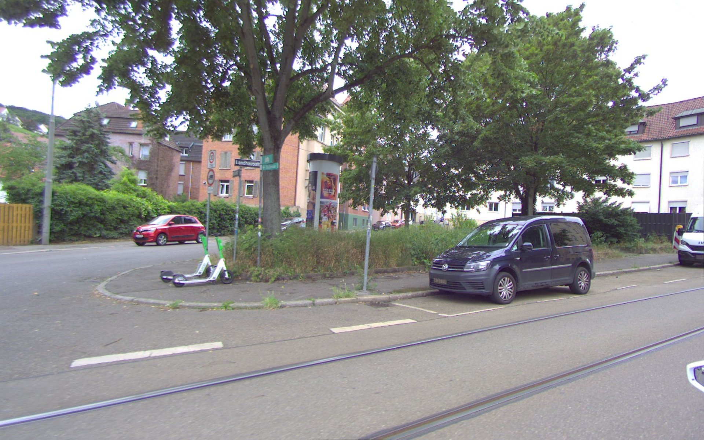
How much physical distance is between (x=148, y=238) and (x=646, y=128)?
46.9 m

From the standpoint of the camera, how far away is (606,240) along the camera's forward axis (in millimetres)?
19691

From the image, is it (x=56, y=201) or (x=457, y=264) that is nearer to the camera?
(x=457, y=264)

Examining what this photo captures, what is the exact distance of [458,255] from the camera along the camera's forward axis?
7.34 metres

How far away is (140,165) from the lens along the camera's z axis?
44023mm

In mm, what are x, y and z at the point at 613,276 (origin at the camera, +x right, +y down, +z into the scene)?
(7798, 1552, 10879)

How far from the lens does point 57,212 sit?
17.0 m

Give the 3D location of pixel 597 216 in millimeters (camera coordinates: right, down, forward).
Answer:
(13614, -332, 20267)

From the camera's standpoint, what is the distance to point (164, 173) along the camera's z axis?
152 feet

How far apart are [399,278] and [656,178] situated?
41209mm

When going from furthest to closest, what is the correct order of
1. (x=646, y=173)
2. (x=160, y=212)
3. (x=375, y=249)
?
(x=646, y=173) → (x=160, y=212) → (x=375, y=249)

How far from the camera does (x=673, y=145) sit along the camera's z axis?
3616cm

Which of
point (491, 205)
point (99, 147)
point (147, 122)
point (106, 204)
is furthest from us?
point (491, 205)

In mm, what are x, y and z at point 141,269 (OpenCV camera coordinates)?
(-5813, 1232, 9827)

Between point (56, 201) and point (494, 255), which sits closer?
point (494, 255)

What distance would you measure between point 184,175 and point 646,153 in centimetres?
5972

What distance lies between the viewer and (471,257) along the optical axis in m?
7.15

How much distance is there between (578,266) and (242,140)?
13.2 meters

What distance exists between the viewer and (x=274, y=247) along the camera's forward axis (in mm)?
9439

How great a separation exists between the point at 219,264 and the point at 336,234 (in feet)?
11.8

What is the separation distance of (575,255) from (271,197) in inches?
309

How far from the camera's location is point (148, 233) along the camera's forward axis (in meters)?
17.4

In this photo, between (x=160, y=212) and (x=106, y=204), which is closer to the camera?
(x=106, y=204)
